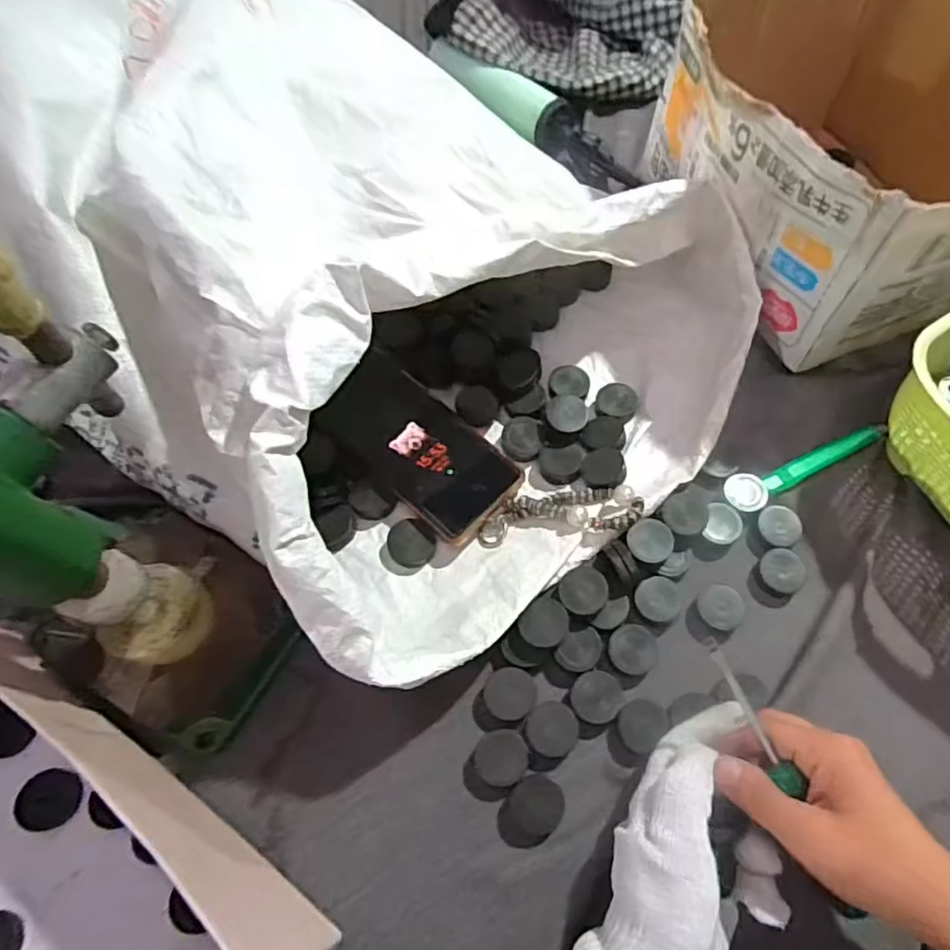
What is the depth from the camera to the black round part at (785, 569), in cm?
43.4
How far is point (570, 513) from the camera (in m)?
0.416
